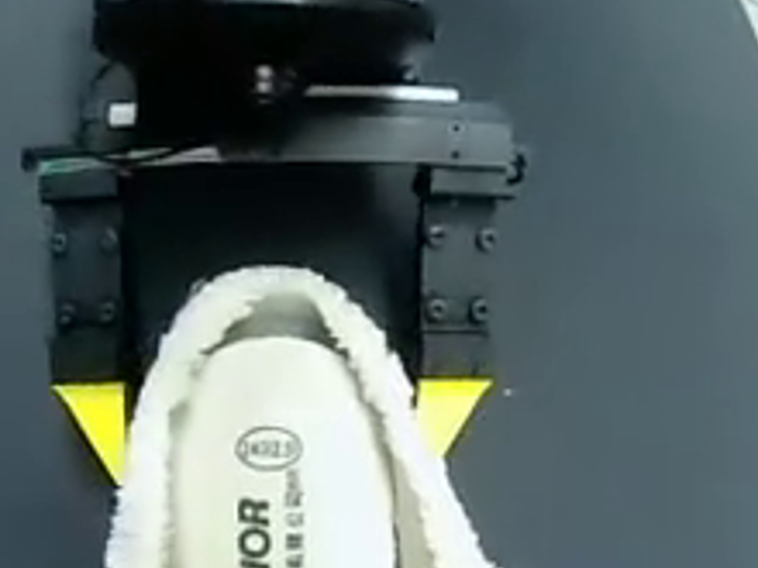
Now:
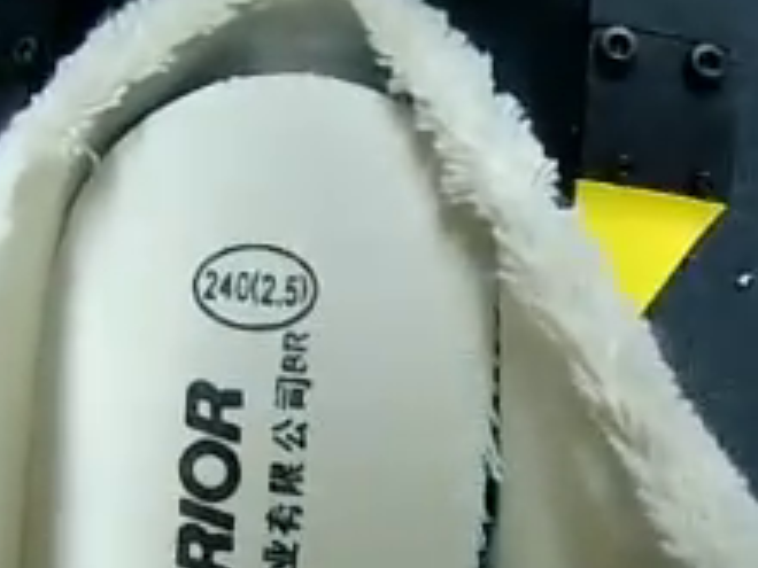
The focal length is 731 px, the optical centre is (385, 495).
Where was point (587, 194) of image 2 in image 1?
[425, 388]
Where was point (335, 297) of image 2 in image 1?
[311, 451]
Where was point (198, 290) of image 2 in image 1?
[239, 452]
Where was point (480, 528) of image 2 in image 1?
[391, 546]
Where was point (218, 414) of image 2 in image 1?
[256, 514]
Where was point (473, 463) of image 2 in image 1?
[383, 515]
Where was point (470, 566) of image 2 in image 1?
[389, 564]
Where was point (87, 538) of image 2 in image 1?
out of view
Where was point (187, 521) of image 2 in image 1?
out of view
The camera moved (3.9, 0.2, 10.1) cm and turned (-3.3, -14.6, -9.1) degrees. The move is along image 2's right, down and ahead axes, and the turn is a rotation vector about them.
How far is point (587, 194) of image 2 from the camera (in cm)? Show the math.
In image 1: (425, 388)
Lens distortion: too large to triangulate
Estimated depth: about 8.6 cm
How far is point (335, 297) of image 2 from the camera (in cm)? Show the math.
In image 1: (311, 451)
Lens distortion: small
Without the rotation = (311, 451) rotated by (3.3, 14.6, 9.1) degrees = (509, 412)
Parallax in x = 509 - 335 = 174 px
Pixels from centre = 509 - 385 = 124 px
Depth = (focal length * move right - pixels from centre * move ahead) / parallax = (731 * 3.9 - 124 * 10.1) / 174 = (2850.9 - 1252.4) / 174 = 1598.5 / 174 = 9.2 cm
